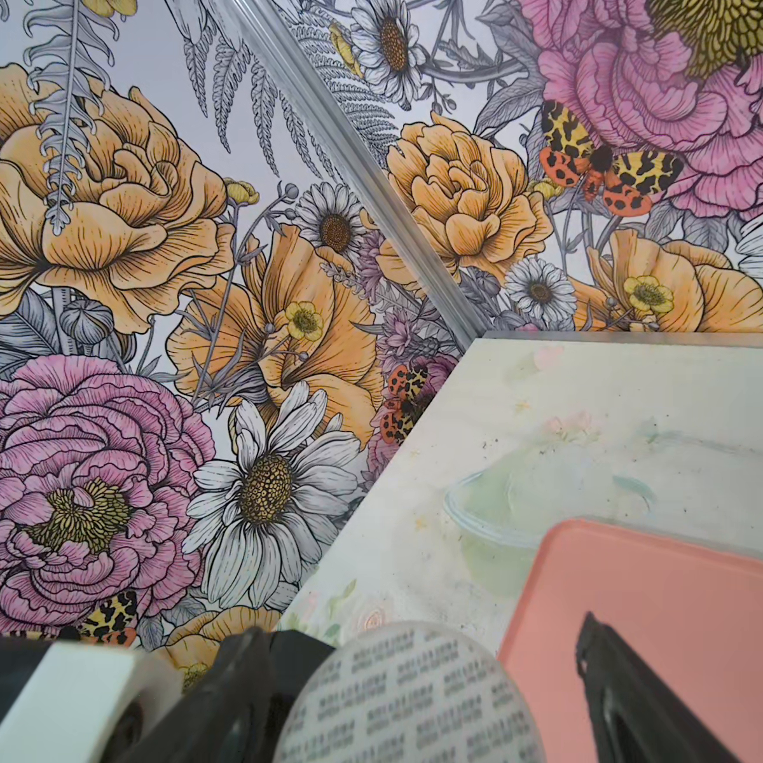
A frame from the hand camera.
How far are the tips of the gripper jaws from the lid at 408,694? 11 mm.
